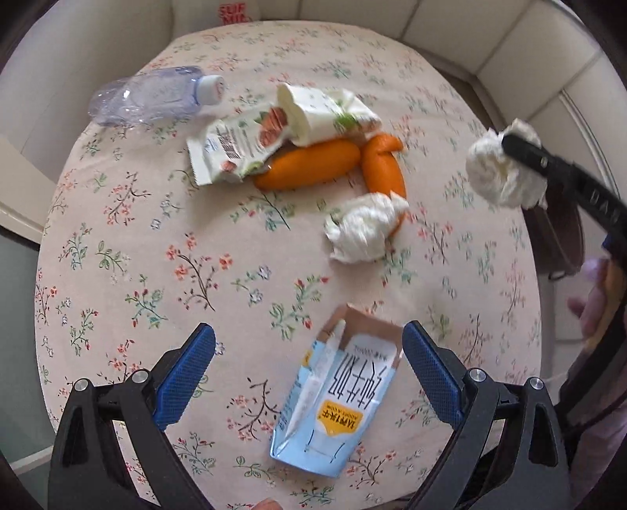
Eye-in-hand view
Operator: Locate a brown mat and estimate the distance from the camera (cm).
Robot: I can't spot any brown mat.
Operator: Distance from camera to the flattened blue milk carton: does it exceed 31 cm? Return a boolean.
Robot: false
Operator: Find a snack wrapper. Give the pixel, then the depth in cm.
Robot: (231, 151), 18.0 cm
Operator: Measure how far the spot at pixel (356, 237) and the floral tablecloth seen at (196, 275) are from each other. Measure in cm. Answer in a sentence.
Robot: The distance of the spot at pixel (356, 237) from the floral tablecloth seen at (196, 275) is about 11.8 cm.
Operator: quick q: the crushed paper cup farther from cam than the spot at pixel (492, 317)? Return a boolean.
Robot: false
